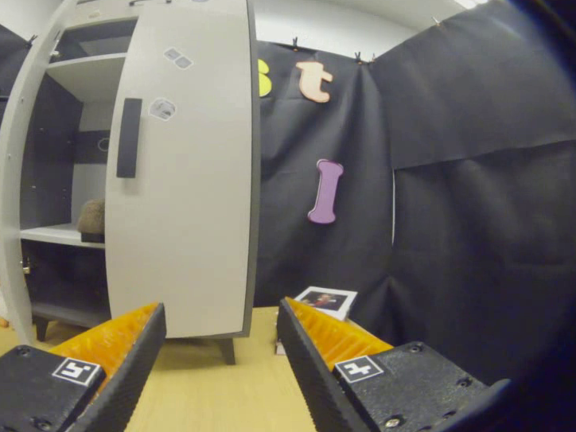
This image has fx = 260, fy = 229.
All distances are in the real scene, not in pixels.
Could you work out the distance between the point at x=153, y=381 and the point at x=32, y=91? Measured point to point, the point at x=153, y=381 and the point at x=32, y=91 are 766 mm apart.
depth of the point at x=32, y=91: In camera coordinates, the point at x=32, y=91 has a depth of 256 mm.
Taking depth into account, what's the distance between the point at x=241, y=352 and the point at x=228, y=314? Straight-line distance, the point at x=241, y=352 to the point at x=228, y=314: 205 mm.
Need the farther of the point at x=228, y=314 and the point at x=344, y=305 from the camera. Checking the point at x=228, y=314 against the point at x=344, y=305, the farther from the camera turns out to be the point at x=344, y=305.
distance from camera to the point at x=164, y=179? The distance between the lens and the point at x=164, y=179 is 369 mm.
